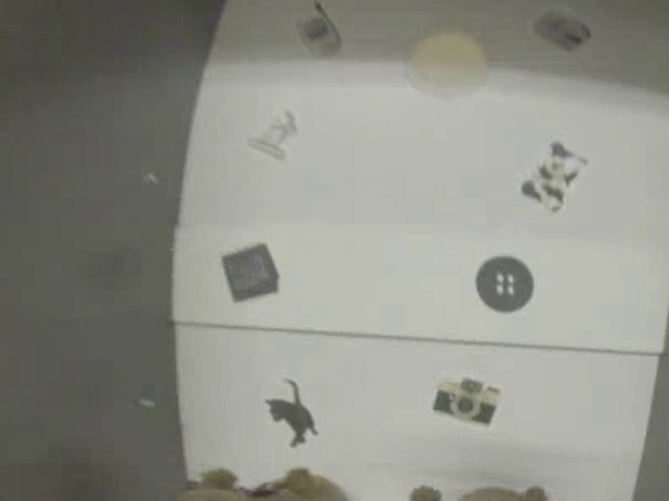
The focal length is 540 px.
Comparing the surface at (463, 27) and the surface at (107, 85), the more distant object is the surface at (463, 27).
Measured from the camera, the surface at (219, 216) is 38.9 centimetres away.
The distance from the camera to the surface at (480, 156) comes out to 35.4 centimetres.
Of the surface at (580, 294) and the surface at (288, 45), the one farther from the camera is the surface at (288, 45).
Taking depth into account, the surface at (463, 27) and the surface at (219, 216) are 23.2 centimetres apart.
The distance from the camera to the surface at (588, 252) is 33.4 centimetres.
